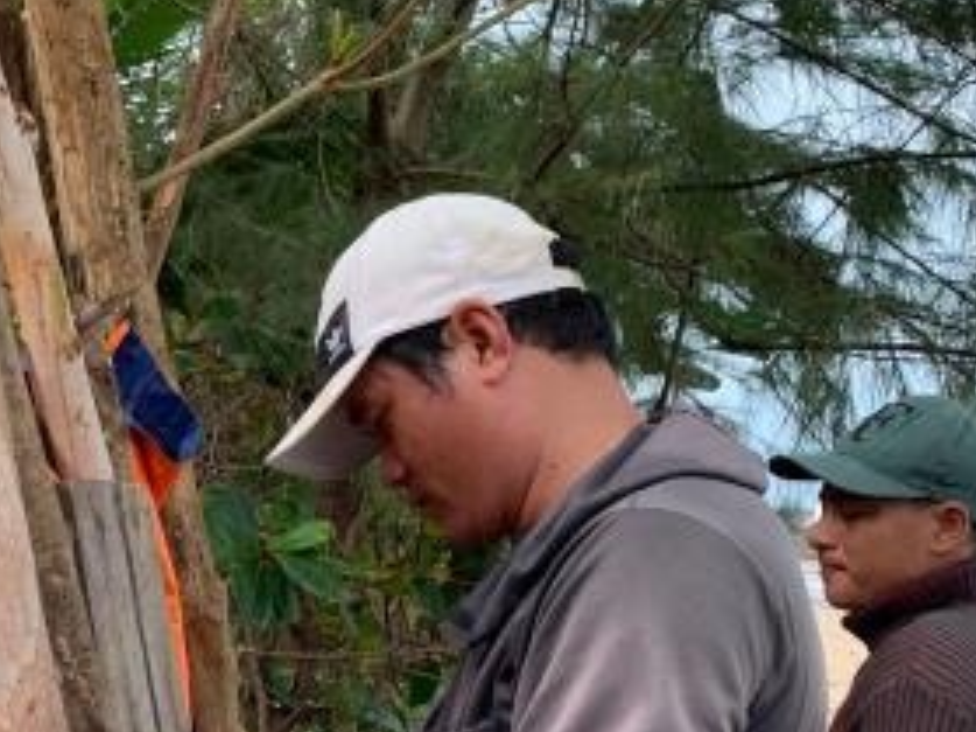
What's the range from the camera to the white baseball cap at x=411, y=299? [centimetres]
About 206.4 cm
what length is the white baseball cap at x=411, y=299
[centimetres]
About 25.7 cm
